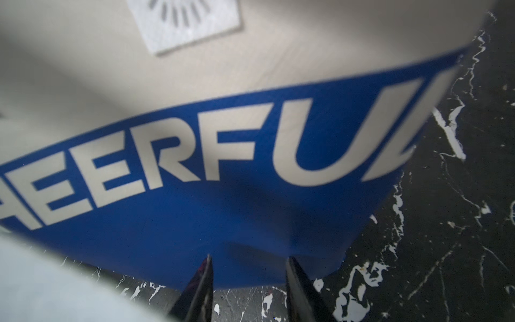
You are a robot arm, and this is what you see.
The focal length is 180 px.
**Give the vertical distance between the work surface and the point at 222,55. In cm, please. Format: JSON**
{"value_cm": 17.8}

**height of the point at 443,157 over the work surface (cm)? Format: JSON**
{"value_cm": 0.0}

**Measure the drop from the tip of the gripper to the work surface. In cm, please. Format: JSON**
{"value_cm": 10.2}

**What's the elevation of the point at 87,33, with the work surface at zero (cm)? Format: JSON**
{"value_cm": 19.3}

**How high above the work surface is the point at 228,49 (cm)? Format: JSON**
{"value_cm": 17.9}

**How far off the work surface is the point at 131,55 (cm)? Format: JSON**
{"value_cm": 18.5}

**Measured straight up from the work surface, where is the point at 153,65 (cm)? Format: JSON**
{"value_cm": 18.2}

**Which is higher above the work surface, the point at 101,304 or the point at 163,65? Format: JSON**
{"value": "point at 163,65"}

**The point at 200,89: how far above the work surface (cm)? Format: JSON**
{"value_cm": 17.3}

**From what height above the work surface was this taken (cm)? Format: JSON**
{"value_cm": 20.5}

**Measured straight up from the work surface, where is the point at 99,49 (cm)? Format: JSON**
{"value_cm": 18.9}

